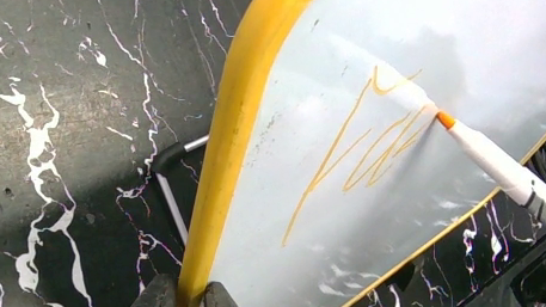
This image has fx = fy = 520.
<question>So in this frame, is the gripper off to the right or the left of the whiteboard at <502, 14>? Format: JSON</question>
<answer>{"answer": "left"}</answer>
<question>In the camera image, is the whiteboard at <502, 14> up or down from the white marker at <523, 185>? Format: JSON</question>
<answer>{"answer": "up"}</answer>
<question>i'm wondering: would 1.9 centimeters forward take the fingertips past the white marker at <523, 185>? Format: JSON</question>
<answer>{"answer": false}</answer>
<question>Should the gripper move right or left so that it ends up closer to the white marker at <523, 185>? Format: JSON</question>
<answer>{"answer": "right"}</answer>
